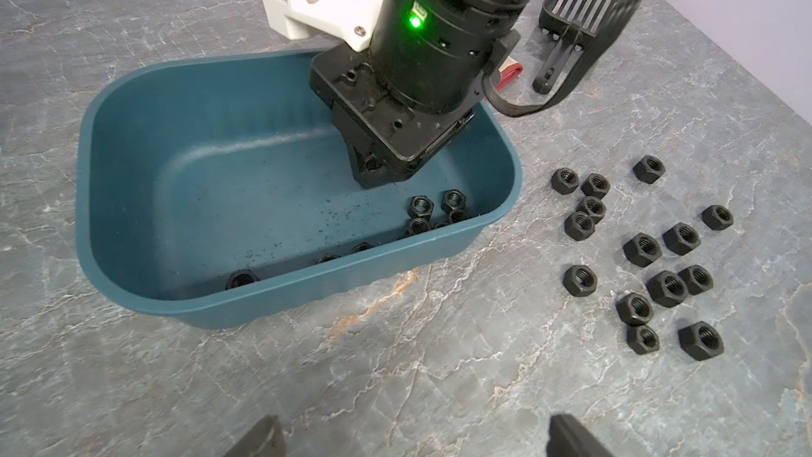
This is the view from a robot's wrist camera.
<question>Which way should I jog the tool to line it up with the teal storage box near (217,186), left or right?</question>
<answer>Left.</answer>
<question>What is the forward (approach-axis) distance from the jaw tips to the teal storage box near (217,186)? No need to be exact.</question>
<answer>About 7 inches.</answer>
